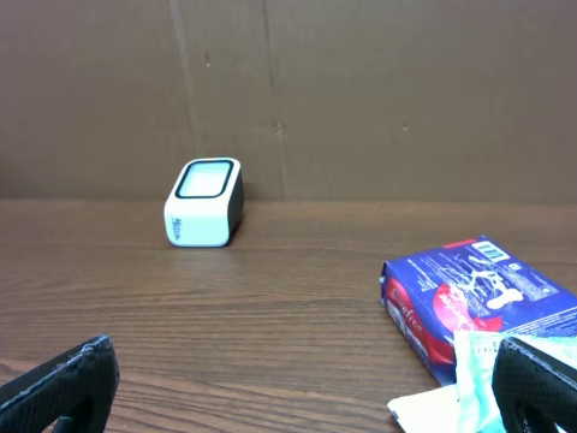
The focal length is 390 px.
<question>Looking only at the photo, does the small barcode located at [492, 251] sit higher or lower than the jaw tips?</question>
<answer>higher</answer>
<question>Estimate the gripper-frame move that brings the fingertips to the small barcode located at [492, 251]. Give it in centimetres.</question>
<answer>right by 17.0 centimetres, down by 10.6 centimetres and forward by 23.6 centimetres</answer>
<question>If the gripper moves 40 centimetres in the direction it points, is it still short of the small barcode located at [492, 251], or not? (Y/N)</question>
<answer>N</answer>
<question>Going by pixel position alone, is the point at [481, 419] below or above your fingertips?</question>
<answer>below</answer>
